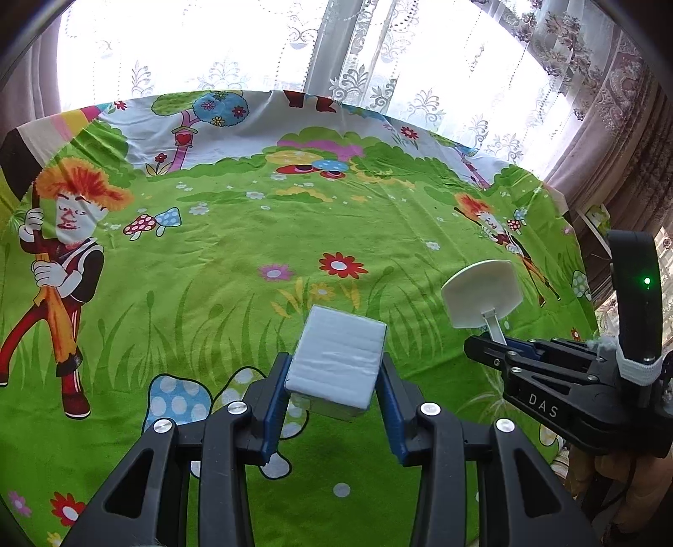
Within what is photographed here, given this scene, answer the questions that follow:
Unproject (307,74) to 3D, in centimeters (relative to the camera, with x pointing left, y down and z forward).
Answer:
(5.3, -46.8, 41.4)

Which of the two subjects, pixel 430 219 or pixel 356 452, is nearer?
pixel 356 452

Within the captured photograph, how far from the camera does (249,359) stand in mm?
155

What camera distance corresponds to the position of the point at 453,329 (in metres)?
0.213

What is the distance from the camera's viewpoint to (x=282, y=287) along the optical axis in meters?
0.196

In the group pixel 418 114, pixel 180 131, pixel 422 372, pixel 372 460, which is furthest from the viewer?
pixel 418 114

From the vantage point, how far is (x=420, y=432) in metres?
0.068

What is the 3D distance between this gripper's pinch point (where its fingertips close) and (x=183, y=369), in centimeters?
9.4

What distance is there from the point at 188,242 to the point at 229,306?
0.079 meters

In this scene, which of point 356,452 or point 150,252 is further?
point 150,252

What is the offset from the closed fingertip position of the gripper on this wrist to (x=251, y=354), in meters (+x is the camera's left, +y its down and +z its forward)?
(0.051, 0.005, 0.027)

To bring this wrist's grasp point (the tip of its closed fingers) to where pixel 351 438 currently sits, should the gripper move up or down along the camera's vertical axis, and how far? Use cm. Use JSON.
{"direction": "down", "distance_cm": 5.5}

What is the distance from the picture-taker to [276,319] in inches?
7.01

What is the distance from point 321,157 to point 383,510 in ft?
1.392

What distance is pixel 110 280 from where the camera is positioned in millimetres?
155

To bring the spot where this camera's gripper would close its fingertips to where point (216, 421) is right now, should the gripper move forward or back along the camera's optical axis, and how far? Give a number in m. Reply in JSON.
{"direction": "back", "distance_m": 0.065}

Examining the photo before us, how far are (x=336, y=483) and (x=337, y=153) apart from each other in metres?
0.428

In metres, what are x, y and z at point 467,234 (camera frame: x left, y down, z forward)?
(-0.195, -0.081, 0.331)

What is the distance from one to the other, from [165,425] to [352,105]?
0.567 metres

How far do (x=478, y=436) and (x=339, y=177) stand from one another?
337 millimetres

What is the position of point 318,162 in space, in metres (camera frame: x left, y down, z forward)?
(0.020, -0.190, 0.349)

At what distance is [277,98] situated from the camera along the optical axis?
1.170ft

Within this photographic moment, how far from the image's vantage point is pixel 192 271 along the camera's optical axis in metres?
0.182

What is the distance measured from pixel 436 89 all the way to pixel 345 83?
0.770 feet

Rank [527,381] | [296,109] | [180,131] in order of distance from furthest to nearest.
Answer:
[296,109] > [180,131] > [527,381]

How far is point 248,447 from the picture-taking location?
6.2cm
